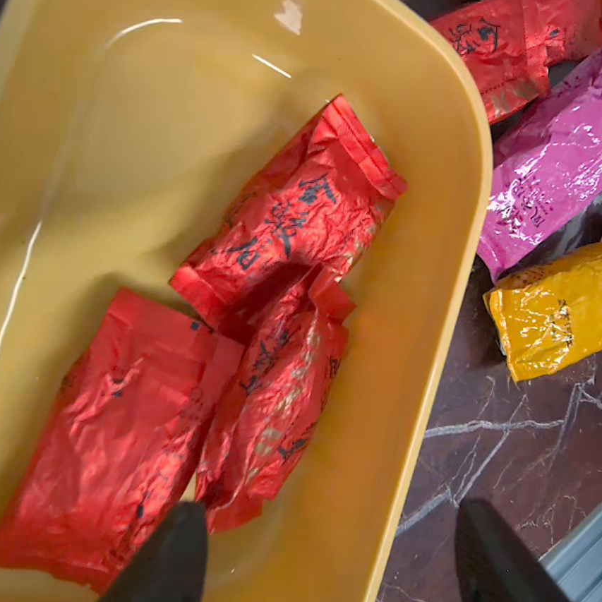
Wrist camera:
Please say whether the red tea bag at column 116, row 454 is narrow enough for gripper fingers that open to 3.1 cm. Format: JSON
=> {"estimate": false}
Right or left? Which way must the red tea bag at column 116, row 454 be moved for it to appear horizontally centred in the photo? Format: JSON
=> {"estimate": "right"}
